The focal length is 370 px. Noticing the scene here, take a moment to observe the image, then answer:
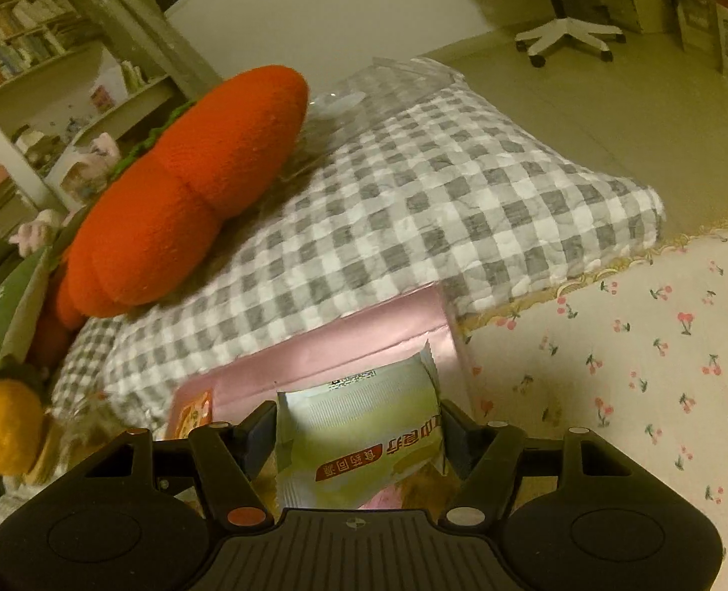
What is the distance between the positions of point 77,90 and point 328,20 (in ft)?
4.457

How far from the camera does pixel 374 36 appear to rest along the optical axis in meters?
1.588

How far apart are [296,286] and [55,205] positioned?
4.501ft

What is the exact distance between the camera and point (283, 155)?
1.043 ft

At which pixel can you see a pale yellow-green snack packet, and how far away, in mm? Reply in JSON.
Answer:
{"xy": [371, 463], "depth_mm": 118}

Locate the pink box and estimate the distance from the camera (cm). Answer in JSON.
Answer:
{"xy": [330, 357], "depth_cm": 28.4}

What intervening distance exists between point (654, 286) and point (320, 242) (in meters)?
0.251

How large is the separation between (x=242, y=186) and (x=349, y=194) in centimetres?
9.2

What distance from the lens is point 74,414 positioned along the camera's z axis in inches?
11.67

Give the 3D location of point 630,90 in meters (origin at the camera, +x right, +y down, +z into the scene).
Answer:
(0.917, -0.725, 0.896)

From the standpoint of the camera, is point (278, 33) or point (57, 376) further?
point (278, 33)

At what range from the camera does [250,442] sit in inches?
3.86

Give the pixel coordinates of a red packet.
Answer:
[197, 412]

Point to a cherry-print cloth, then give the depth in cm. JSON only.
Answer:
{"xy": [631, 362], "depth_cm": 18.2}

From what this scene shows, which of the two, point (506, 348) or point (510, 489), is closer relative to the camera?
point (510, 489)

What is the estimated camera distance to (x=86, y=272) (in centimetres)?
30.0

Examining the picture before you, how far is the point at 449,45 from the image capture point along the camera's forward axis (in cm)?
160.8

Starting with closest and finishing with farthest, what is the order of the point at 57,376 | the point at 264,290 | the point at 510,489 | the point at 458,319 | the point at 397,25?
the point at 510,489, the point at 458,319, the point at 264,290, the point at 57,376, the point at 397,25

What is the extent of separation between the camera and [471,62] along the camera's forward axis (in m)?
1.560

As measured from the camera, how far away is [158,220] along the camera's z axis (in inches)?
10.43

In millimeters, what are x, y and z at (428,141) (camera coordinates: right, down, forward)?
(57, -137, 308)
